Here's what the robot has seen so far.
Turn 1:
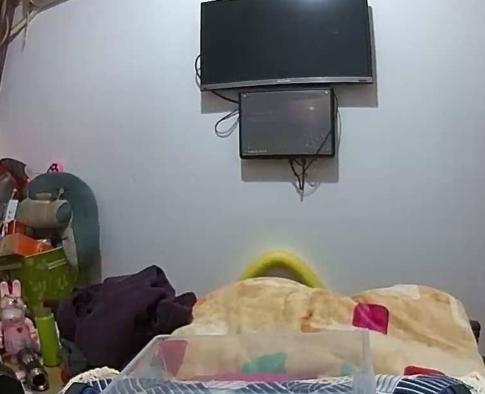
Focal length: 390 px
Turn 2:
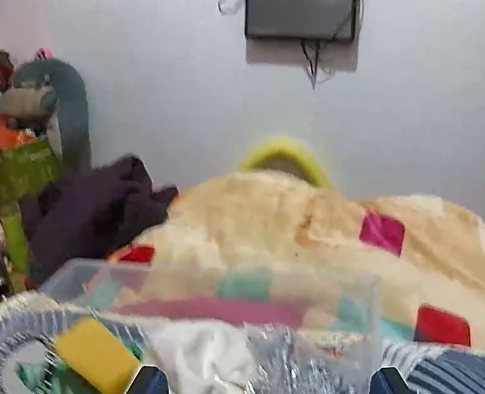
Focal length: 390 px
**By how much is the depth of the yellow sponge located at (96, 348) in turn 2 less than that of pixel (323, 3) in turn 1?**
4.3 feet

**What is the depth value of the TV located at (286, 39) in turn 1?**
5.2 feet

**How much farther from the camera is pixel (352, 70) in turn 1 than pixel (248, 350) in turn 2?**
4.4 feet

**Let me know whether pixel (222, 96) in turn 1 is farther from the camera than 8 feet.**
nope

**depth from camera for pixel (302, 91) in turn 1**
5.2 feet

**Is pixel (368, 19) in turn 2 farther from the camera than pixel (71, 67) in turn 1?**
nope

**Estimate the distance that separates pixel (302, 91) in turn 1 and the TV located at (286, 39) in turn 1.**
0.8 feet

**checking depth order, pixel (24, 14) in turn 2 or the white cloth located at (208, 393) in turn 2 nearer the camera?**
the white cloth located at (208, 393) in turn 2

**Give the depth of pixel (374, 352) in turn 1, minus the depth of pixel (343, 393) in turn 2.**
1.7 feet

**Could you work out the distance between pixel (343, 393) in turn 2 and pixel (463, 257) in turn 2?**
2.0 feet

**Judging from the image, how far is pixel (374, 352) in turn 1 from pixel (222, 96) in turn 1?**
4.4 feet

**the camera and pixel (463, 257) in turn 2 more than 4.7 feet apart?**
nope

